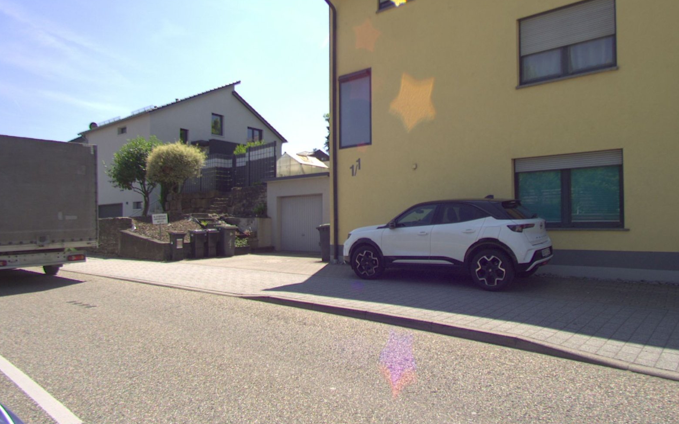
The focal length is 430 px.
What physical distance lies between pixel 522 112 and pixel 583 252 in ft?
9.79

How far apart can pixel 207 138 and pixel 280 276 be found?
73.0ft

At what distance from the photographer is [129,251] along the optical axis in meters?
15.0

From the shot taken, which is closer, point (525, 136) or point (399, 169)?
point (525, 136)

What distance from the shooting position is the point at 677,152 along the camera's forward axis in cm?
714

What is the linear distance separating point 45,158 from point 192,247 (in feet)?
18.7

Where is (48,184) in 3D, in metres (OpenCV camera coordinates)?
(-6.18, -0.57, 9.42)

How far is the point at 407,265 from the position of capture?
7.98 meters

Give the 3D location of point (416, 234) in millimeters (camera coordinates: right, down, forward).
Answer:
(1424, 402, 7869)

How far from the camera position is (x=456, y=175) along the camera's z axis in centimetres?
972

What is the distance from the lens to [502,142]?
29.7ft

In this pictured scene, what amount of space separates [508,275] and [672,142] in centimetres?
370

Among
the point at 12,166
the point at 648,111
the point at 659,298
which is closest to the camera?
the point at 659,298

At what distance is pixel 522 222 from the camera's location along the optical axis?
6.90m

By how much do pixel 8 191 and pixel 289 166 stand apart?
41.8 feet

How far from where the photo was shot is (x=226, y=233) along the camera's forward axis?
15093mm

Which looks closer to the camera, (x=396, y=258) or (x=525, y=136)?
(x=396, y=258)

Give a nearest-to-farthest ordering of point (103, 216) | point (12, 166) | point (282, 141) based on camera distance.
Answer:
point (12, 166) → point (103, 216) → point (282, 141)

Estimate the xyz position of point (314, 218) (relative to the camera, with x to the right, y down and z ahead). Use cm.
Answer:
(-93, 22, 1624)

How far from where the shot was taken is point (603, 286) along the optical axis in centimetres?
722

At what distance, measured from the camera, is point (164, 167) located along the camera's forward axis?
59.1 feet

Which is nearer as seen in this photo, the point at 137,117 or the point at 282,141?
the point at 137,117

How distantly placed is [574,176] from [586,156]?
1.44 feet
